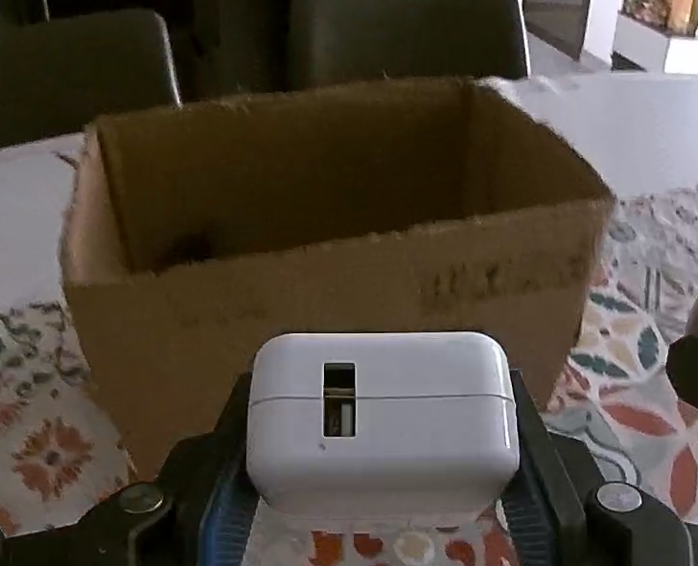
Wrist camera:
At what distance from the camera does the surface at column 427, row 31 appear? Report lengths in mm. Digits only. 837
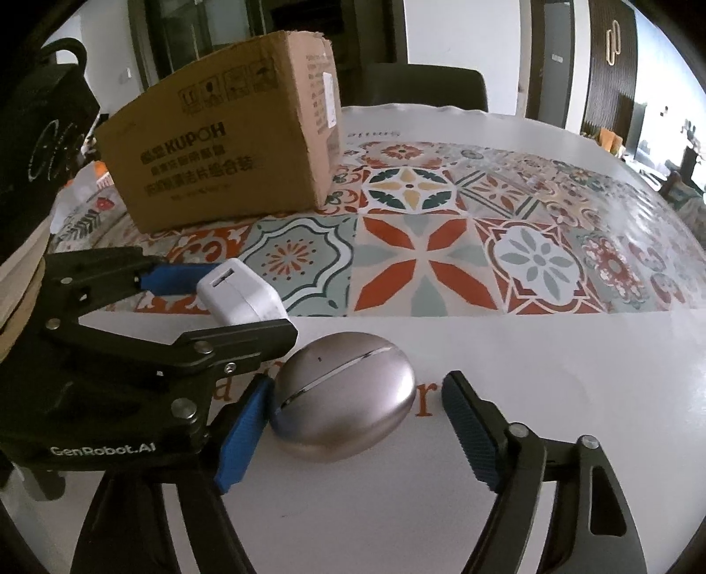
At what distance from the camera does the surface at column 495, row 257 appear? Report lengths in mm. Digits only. 169
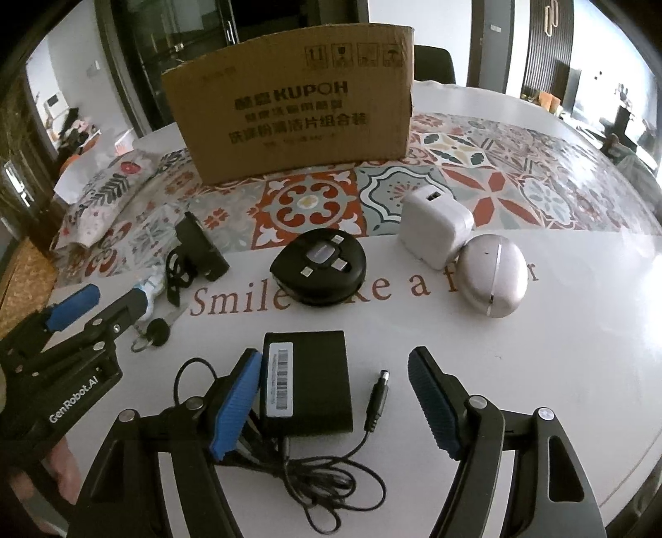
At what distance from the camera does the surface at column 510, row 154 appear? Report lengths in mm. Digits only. 260
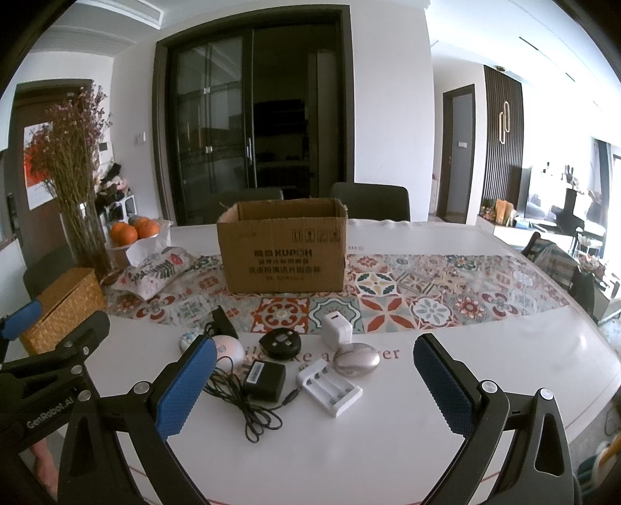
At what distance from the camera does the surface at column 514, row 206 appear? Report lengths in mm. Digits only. 2231
